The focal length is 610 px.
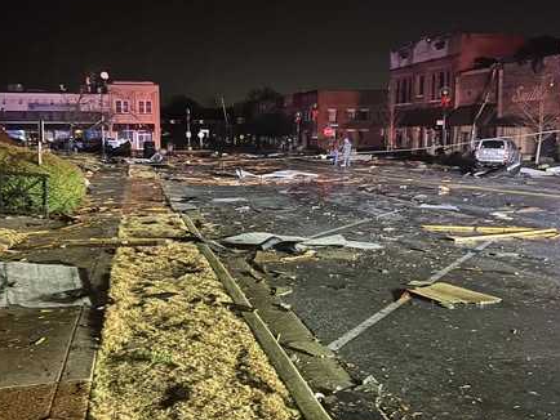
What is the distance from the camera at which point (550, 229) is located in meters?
13.1

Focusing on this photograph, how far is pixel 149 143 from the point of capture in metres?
52.6

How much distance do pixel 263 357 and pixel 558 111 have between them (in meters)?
39.4

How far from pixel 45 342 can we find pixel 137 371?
113 centimetres

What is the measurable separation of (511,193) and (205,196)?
34.2ft

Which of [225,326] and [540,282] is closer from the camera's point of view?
[225,326]

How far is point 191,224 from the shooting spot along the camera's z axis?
13.0 m

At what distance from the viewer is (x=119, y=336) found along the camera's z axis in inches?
217

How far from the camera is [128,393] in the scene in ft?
14.3

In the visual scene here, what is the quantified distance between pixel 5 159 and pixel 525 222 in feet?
38.4

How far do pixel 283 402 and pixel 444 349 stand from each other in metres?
2.12

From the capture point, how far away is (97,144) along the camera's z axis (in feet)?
178

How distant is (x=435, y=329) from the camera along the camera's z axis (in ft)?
21.2

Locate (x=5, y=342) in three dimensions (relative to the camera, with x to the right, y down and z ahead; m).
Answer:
(-2.44, 1.18, 5.37)

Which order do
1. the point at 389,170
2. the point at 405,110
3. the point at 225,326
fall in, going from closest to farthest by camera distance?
the point at 225,326 → the point at 389,170 → the point at 405,110

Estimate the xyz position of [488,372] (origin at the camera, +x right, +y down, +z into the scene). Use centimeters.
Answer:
(176, 138, 532)

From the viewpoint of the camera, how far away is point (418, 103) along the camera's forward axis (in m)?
57.2

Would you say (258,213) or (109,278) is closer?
(109,278)

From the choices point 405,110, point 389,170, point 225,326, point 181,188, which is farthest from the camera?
point 405,110

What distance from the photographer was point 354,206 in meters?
17.3

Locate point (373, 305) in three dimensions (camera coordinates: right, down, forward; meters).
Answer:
(1.09, 1.13, 7.28)

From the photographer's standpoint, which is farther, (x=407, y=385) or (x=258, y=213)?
(x=258, y=213)

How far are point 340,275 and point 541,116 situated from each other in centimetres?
3467
